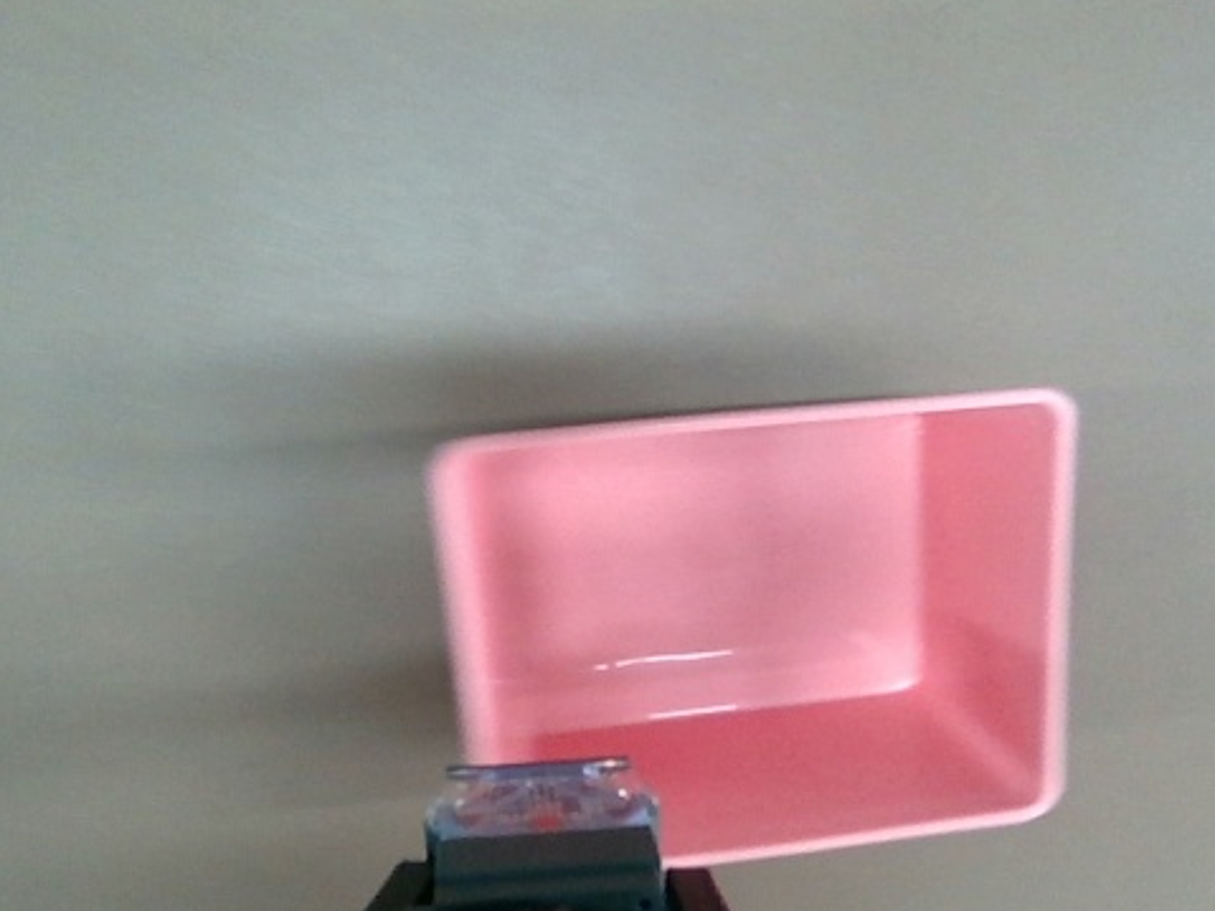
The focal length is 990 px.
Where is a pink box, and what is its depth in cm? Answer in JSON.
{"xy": [797, 610], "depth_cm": 30.1}
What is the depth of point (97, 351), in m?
0.264
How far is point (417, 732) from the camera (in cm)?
29.9
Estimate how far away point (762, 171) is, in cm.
27.3
